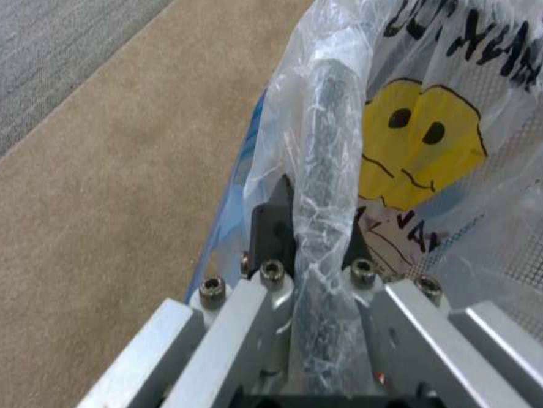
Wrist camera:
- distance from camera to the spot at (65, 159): 19.8 in
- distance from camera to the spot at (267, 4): 32.6 in
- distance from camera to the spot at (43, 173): 19.1 in
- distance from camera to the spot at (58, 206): 18.2 in
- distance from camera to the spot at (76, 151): 20.2 in
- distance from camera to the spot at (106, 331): 15.3 in
